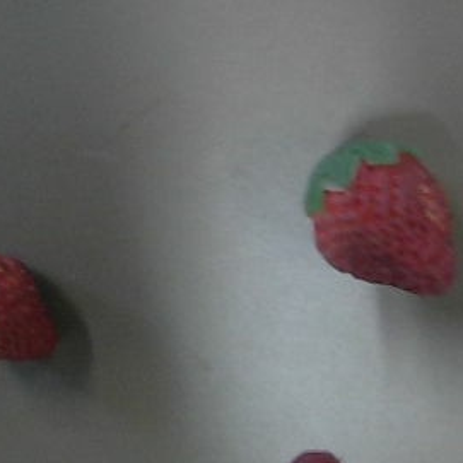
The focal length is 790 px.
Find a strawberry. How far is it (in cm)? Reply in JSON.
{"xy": [376, 205], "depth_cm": 17.0}
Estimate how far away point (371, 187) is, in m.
0.171
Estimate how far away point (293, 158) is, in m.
0.201
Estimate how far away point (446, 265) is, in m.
0.174
